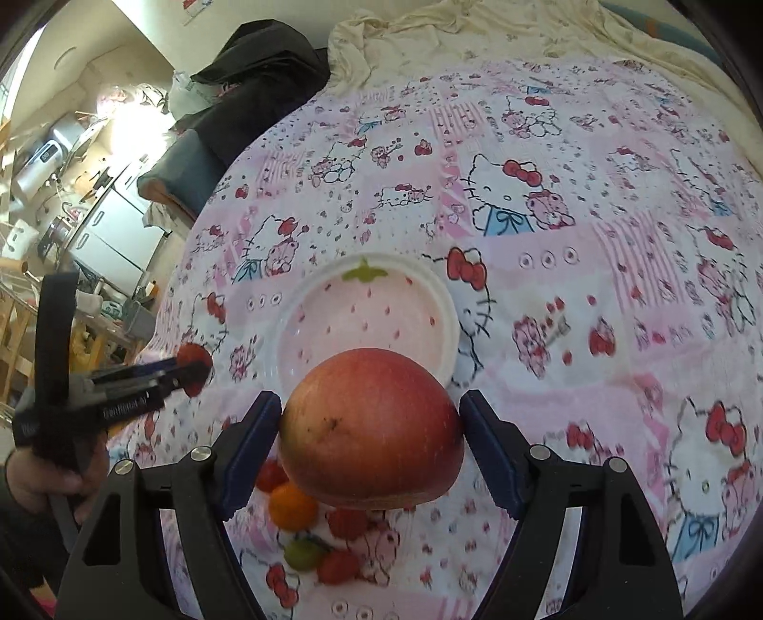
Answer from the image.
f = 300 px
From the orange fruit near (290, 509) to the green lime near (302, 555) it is 4 cm.
